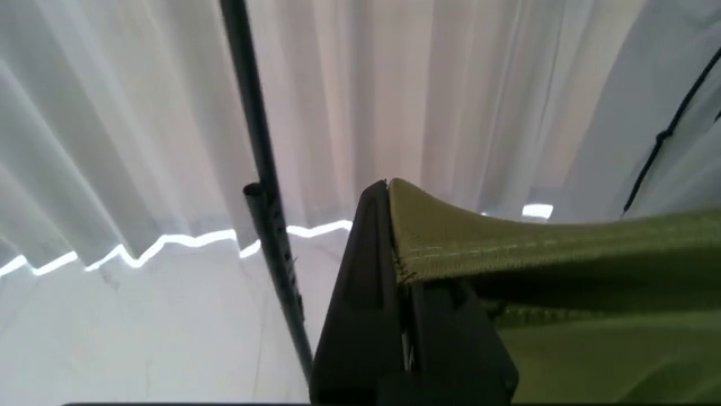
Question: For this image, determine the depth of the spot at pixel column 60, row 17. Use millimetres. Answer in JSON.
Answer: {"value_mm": 862}

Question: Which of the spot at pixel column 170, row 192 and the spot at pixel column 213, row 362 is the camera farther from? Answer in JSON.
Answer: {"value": "spot at pixel column 170, row 192"}

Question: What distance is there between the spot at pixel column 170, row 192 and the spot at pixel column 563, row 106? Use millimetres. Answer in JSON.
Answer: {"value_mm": 1292}

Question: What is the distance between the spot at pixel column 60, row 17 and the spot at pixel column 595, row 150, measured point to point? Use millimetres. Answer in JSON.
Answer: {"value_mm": 1617}

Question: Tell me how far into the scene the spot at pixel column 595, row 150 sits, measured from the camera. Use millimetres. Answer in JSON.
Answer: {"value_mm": 1273}

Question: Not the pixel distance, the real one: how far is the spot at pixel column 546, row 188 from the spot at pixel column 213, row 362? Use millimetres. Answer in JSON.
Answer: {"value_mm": 1262}

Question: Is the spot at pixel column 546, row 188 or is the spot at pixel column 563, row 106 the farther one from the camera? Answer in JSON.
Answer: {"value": "spot at pixel column 546, row 188"}

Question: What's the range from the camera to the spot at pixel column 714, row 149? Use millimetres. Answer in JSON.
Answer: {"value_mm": 342}

